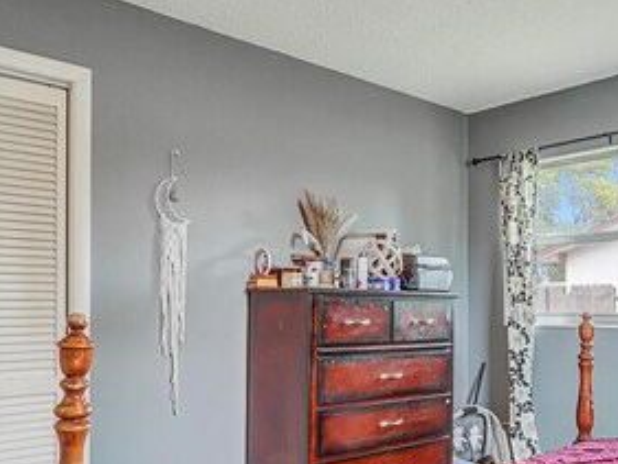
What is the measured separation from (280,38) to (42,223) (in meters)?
1.48

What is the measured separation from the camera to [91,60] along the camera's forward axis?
3.10 m

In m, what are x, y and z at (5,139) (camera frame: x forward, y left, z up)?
(2.86, 1.19, 0.35)

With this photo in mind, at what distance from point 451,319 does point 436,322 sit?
0.38ft

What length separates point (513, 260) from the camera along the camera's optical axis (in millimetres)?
4200

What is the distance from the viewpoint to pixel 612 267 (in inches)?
150

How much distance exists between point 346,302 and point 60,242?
1240 millimetres

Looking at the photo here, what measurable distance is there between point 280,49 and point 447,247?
5.69 ft

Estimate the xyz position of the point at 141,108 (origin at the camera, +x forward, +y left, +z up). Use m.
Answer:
(3.23, 0.75, 0.55)

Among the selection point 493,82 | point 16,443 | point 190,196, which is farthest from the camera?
point 493,82

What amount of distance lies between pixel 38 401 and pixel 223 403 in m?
0.86

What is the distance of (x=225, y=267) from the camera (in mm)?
3424

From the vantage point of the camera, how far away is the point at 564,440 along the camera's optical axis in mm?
3862

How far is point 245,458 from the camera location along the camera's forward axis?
3365mm

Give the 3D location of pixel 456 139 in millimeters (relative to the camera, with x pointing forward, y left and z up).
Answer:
(4673, -1051, 639)

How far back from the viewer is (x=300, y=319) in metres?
3.00

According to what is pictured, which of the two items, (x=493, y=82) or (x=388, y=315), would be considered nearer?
(x=388, y=315)

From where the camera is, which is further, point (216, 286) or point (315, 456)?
point (216, 286)

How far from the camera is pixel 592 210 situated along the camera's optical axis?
398 centimetres

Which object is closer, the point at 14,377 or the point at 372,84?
the point at 14,377

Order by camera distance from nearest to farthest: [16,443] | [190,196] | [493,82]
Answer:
1. [16,443]
2. [190,196]
3. [493,82]

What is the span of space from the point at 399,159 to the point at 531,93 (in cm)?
95

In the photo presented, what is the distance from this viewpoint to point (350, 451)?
9.68 ft
